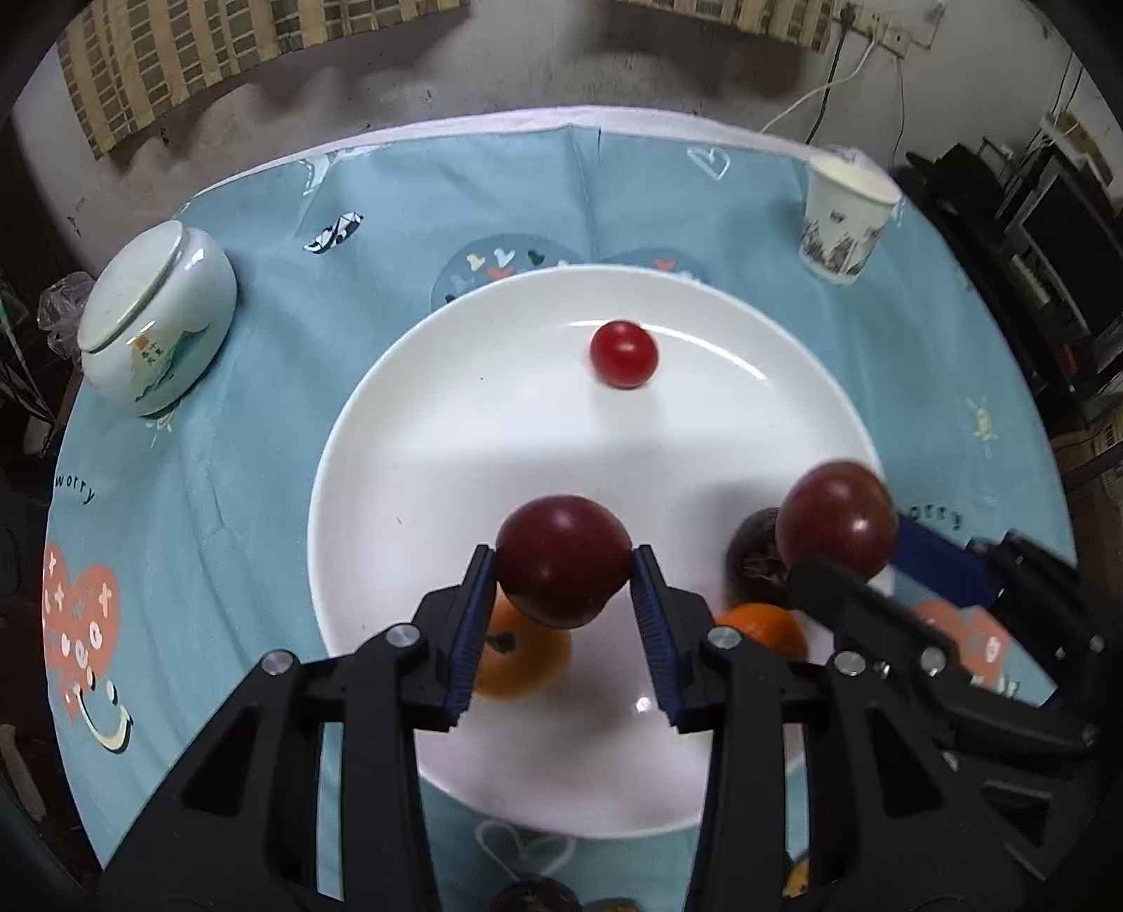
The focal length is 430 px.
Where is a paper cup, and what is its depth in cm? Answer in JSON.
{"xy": [851, 200], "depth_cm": 19.9}
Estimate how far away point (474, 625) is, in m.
0.089
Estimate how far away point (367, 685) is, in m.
0.062
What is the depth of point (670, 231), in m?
0.265
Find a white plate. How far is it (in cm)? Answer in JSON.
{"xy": [485, 410], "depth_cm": 20.2}
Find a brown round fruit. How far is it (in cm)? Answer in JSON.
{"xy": [563, 552], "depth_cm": 10.9}
